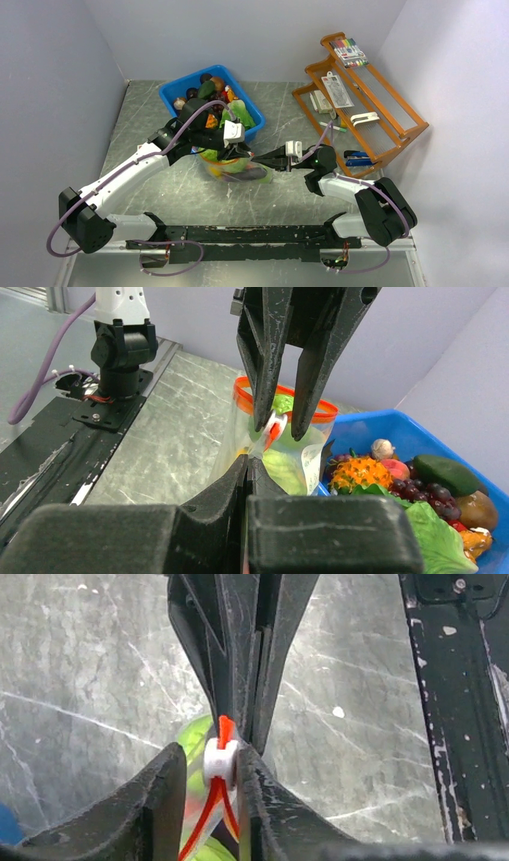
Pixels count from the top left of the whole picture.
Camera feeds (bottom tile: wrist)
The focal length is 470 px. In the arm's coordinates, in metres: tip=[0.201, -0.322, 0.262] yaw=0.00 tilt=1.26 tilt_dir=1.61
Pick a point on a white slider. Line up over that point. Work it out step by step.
White slider: at (220, 761)
Where the gripper would land: (210, 755)
Error right in the image ~ 0.004 m
Error up in the image ~ -0.002 m
Image right, in the arm's axes = (cos(yaw), sin(yaw)) = (cos(0.00), sin(0.00)) = (1.000, 0.000)
Image up, in the arm's axes = (-sin(yaw), cos(yaw)) = (0.000, 1.000)
Move = error right * image right + error up * image up = 0.004 * (1.000, 0.000) + (-0.002) * (0.000, 1.000) = (0.004, -0.002) m
Goal = tip + move = (0.201, -0.322) + (0.004, -0.002) = (0.205, -0.324) m
Length of the move = sqrt(0.004**2 + (-0.002)**2) = 0.004 m
Lined up before moving (within 0.02 m)? 0.004 < 0.02, so yes
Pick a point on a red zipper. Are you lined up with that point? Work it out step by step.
Red zipper: at (224, 731)
Where the gripper would land: (210, 755)
Error right in the image ~ 0.004 m
Error up in the image ~ 0.009 m
Image right, in the arm's axes = (cos(yaw), sin(yaw)) = (cos(0.00), sin(0.00)) = (1.000, 0.000)
Image up, in the arm's axes = (-sin(yaw), cos(yaw)) = (0.000, 1.000)
Move = error right * image right + error up * image up = 0.004 * (1.000, 0.000) + 0.009 * (0.000, 1.000) = (0.004, 0.009) m
Goal = tip + move = (0.201, -0.322) + (0.004, 0.009) = (0.205, -0.313) m
Length of the move = sqrt(0.004**2 + 0.009**2) = 0.010 m
Lined up (within 0.02 m)? 0.010 < 0.02, so yes
